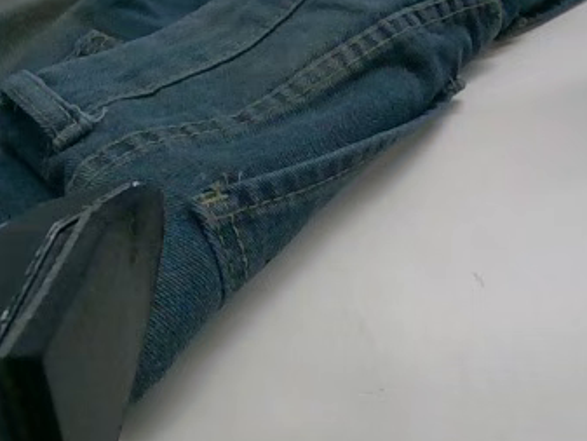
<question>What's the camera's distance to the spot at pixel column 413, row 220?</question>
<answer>About 248 mm</answer>
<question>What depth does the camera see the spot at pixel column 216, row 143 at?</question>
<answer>About 240 mm</answer>
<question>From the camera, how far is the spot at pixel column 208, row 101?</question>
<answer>About 263 mm</answer>
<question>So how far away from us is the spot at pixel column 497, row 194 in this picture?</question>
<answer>About 257 mm</answer>
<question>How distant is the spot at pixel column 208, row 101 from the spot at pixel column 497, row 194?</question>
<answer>About 116 mm</answer>
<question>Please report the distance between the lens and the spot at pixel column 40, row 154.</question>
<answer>About 241 mm</answer>
